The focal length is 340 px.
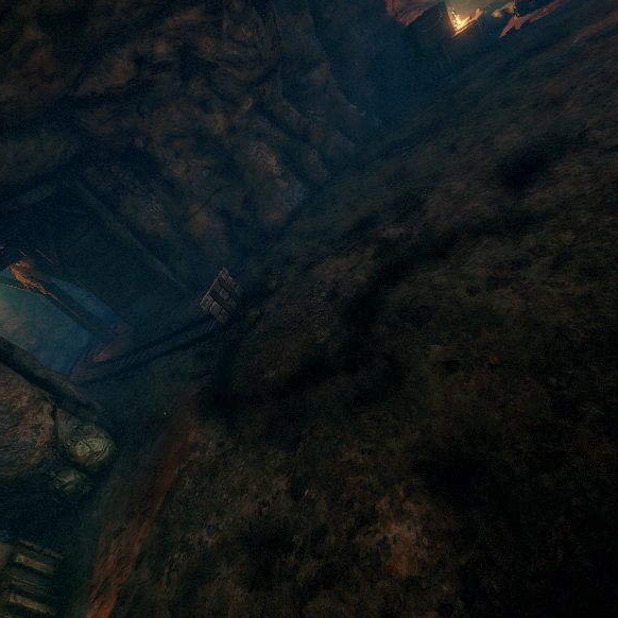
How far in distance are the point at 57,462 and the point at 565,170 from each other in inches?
308

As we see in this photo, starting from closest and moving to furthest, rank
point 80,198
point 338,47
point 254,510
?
point 254,510, point 80,198, point 338,47

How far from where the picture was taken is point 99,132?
754 centimetres

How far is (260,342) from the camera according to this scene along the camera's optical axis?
16.0 feet

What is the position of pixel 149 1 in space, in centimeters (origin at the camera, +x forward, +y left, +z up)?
(545, 269, 516)

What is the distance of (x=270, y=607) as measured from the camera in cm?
226

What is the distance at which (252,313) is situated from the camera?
552cm

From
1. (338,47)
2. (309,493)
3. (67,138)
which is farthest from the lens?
(338,47)

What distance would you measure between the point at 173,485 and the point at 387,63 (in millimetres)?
14584

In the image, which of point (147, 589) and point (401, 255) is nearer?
point (147, 589)

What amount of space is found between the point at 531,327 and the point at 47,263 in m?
12.5

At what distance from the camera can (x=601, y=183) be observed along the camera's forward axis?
3338 mm

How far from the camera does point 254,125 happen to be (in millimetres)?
9507

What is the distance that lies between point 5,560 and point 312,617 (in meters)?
3.65

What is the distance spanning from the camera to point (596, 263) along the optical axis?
2.75 metres

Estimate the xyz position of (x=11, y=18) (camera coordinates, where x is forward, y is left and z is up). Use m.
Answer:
(3.91, 3.62, 3.53)

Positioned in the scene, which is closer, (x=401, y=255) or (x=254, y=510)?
(x=254, y=510)

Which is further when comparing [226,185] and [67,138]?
[226,185]

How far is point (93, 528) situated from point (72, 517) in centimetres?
84

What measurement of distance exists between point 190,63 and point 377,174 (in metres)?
5.09

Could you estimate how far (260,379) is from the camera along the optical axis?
4351mm

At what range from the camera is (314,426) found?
3.37 m

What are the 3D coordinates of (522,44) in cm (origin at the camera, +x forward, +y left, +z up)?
(785, -496, 617)
